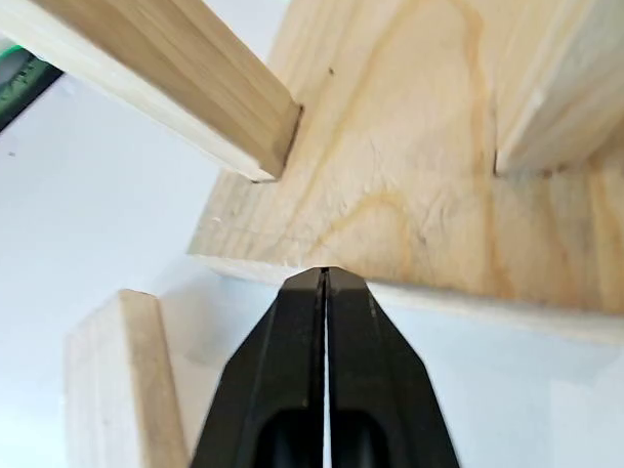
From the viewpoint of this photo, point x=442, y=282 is 0.09 meters away.
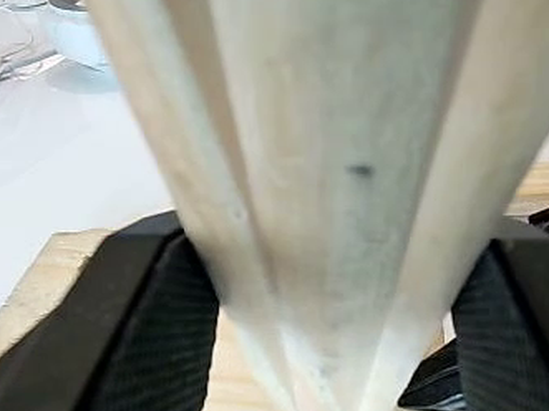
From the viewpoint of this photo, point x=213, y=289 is 0.09 meters away.
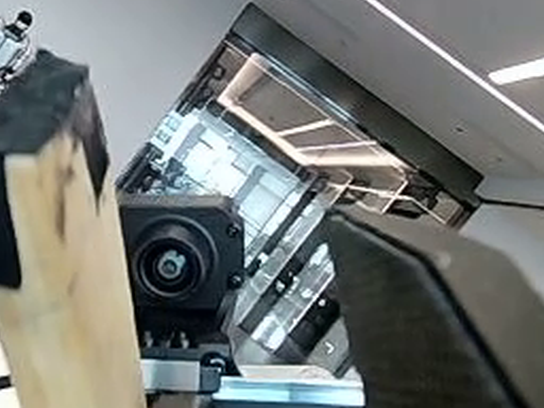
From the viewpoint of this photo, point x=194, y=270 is 0.22 meters away.
